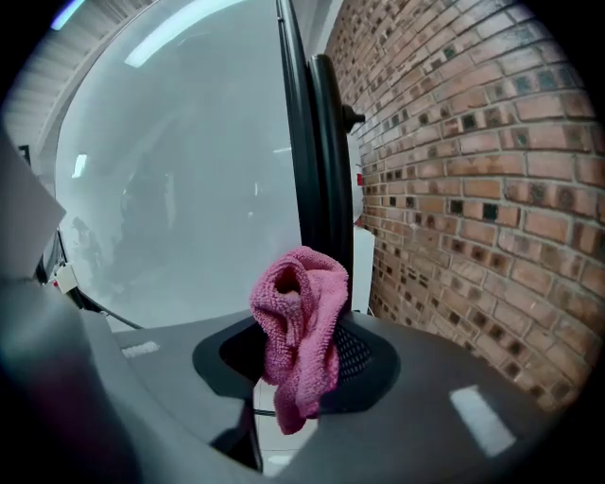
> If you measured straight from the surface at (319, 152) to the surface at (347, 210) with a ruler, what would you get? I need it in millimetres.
roughly 53 millimetres
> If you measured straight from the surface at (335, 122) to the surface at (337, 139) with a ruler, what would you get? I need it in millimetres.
roughly 16 millimetres
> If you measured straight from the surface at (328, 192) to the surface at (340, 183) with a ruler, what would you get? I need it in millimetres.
roughly 12 millimetres
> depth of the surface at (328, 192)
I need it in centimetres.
11.2 centimetres, roughly.
